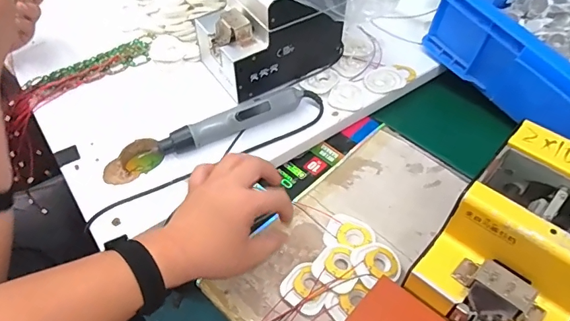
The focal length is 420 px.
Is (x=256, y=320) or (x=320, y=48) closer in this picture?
(x=256, y=320)

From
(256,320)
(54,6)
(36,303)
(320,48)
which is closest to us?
(36,303)

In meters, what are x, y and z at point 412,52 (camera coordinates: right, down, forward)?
(0.200, -0.172, 0.694)

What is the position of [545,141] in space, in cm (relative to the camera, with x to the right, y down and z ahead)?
(24.3, -1.8, 42.0)

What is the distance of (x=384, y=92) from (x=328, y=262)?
278mm

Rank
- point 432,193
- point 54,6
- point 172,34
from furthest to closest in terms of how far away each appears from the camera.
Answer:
point 54,6, point 172,34, point 432,193

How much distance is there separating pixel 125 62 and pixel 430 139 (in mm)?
564

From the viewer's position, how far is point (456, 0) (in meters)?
0.60

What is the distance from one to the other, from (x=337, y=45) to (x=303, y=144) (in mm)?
169

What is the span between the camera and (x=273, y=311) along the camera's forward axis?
1.471 feet

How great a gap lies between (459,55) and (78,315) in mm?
596

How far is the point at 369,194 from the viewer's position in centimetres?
56.3

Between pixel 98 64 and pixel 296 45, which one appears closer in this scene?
pixel 296 45

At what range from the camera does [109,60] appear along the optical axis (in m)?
0.67

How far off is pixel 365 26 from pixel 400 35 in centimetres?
6.0

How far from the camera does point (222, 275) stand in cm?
40.5

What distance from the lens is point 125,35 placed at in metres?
0.73

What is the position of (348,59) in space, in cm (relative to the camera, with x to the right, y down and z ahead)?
(9.6, -15.7, 67.0)

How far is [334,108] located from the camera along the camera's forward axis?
61.3cm

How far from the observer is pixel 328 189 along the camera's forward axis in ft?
1.86

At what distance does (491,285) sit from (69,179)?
0.49 meters

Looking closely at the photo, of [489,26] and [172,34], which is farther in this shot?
[172,34]

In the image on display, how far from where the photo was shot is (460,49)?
2.112 feet
